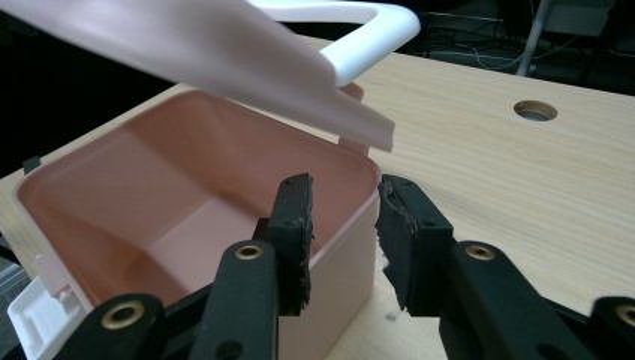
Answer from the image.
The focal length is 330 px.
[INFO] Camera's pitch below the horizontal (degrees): 44 deg
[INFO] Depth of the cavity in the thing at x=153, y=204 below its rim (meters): 0.124m
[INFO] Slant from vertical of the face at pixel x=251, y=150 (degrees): 1 deg
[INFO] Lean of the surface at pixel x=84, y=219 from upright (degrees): 1 deg
